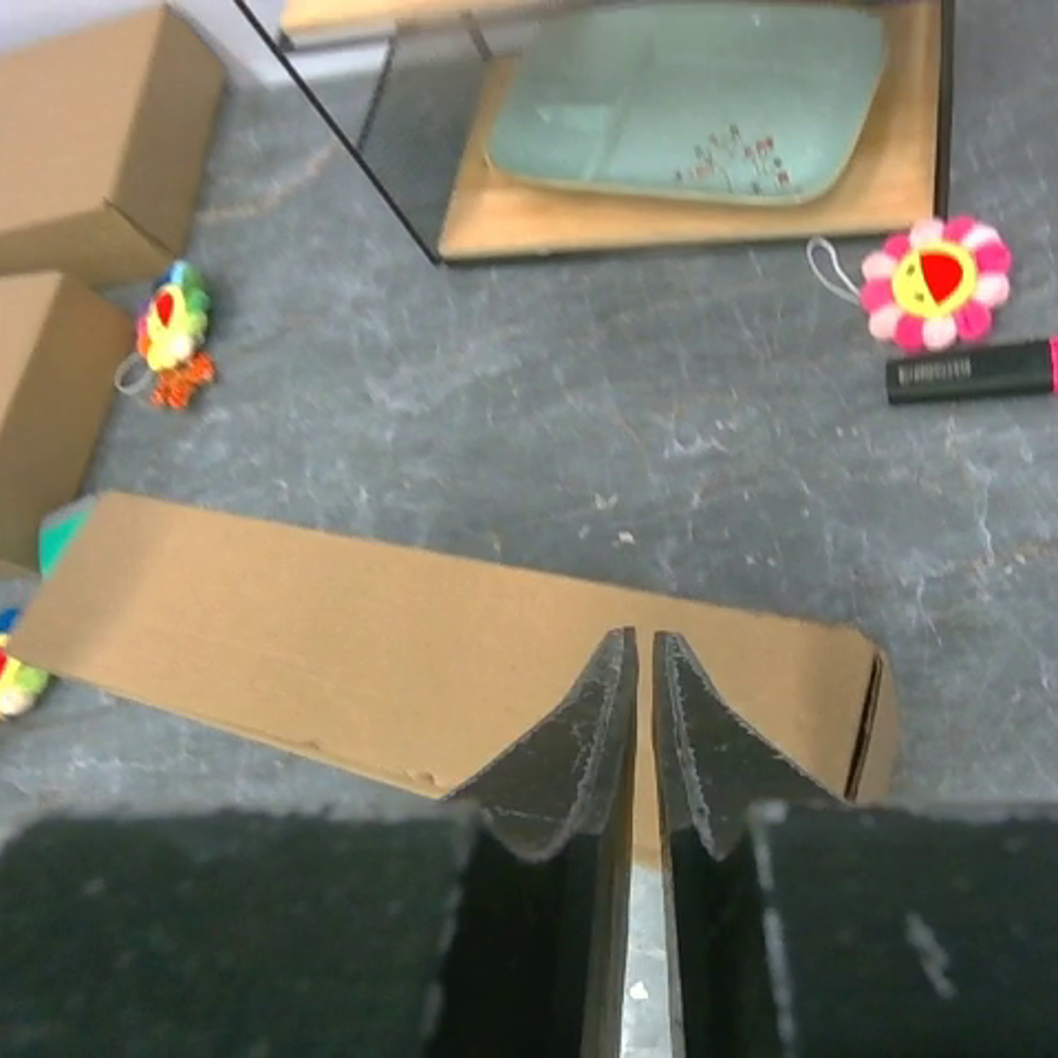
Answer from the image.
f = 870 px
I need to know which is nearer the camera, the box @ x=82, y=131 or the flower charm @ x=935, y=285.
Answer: the flower charm
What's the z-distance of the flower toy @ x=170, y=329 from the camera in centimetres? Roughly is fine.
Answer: 55 centimeters
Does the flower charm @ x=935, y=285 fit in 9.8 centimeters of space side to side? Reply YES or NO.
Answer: YES
